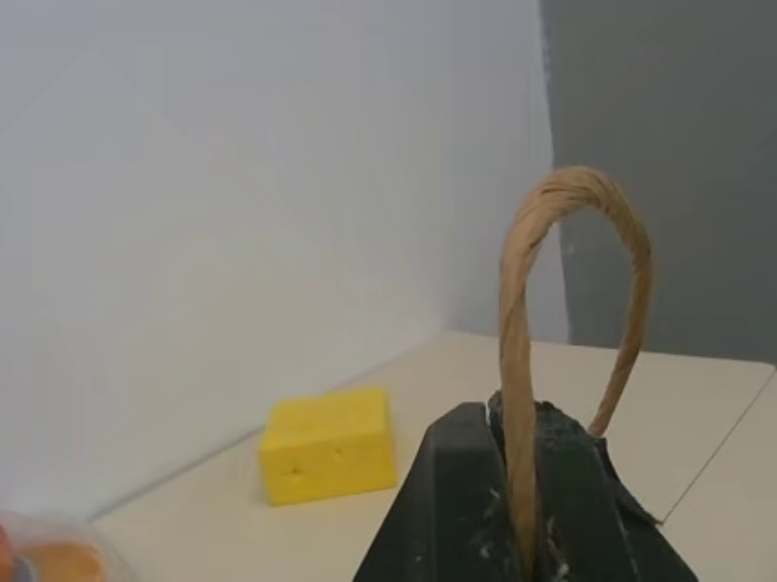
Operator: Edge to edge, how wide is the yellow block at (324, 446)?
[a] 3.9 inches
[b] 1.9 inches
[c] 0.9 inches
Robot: a
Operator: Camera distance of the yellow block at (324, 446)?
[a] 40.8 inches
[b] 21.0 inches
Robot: b
